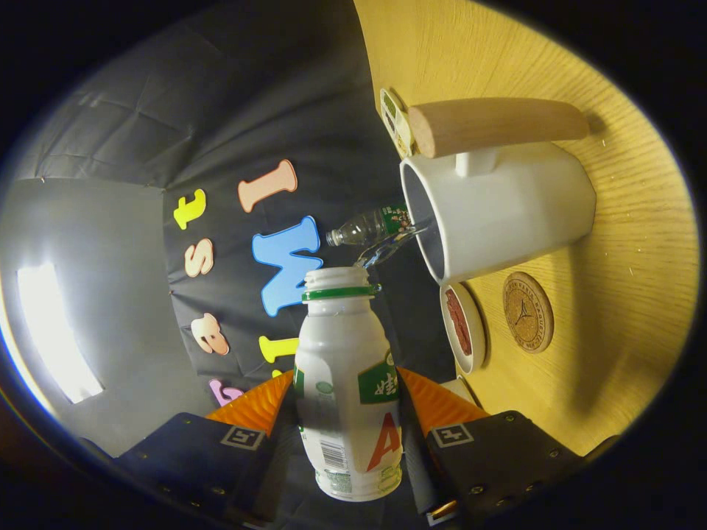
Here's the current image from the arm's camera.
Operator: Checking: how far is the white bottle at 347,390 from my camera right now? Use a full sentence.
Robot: Measured from the camera, the white bottle at 347,390 is 3.6 inches away.
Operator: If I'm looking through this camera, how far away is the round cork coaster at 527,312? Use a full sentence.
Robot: The distance from the camera to the round cork coaster at 527,312 is 7.4 inches.
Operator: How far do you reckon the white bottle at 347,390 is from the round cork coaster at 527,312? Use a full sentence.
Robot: The segment joining the white bottle at 347,390 and the round cork coaster at 527,312 has a length of 7.8 inches.
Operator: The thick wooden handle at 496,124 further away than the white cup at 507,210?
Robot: No
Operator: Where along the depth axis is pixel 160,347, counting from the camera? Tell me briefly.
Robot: In camera coordinates, pixel 160,347 has a depth of 43.4 inches.
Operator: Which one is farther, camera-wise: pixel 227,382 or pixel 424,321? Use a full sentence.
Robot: Given pixel 227,382 and pixel 424,321, the farther one from the lens is pixel 227,382.
